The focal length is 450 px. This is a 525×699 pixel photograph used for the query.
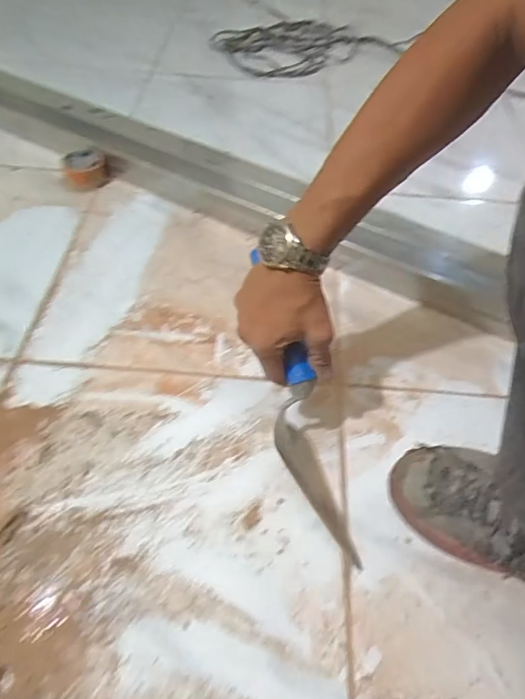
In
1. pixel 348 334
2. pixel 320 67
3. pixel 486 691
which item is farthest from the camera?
pixel 320 67

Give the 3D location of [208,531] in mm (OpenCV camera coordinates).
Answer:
(-54, 184, 452)

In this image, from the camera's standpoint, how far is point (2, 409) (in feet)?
1.707

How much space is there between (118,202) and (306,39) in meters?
0.703

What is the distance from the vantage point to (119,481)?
0.478 metres

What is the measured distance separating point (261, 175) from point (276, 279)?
39.0cm

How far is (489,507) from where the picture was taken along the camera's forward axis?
1.369 ft

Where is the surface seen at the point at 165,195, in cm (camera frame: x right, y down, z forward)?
(-16.3, -25.9, 75.0)

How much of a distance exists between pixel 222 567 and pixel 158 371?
24.0 cm

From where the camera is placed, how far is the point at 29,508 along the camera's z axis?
458mm

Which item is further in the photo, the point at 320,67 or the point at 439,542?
the point at 320,67

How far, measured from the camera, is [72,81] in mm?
1055

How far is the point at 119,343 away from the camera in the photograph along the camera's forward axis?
1.909ft

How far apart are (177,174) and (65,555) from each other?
55.2 cm

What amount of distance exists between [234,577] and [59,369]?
1.053 feet

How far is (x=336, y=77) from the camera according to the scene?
99.8 centimetres

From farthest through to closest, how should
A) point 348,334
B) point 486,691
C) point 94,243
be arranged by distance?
point 94,243
point 348,334
point 486,691

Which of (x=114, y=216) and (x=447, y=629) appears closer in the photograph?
(x=447, y=629)

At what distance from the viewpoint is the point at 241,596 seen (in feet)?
1.373

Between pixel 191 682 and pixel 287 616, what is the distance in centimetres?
9.5

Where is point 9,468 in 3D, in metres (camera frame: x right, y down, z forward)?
(-0.270, 0.128, 0.483)

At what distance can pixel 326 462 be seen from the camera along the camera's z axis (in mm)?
497

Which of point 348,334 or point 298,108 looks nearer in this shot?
point 348,334
